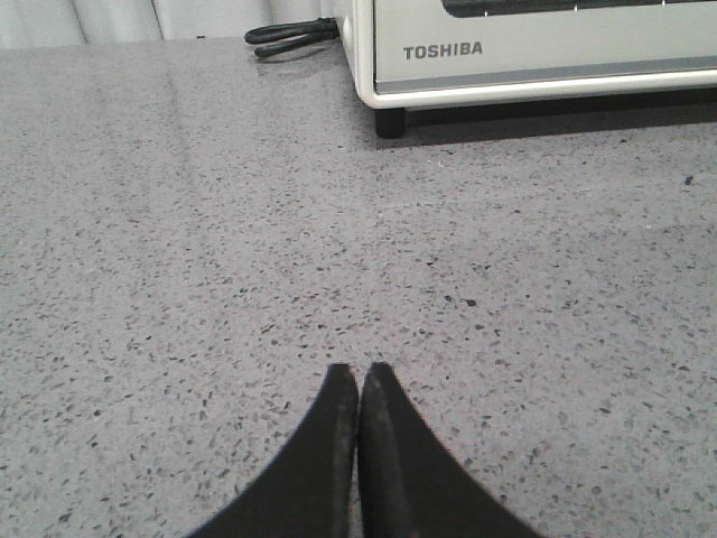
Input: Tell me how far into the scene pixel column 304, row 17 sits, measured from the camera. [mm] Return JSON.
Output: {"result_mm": 558}
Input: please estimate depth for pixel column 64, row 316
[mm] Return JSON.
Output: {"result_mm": 210}
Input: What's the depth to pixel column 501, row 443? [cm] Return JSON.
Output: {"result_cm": 15.5}
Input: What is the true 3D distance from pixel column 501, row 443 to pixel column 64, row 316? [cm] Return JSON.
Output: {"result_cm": 16.3}
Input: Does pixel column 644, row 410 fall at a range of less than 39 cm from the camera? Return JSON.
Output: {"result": true}
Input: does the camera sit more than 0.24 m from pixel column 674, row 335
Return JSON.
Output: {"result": false}
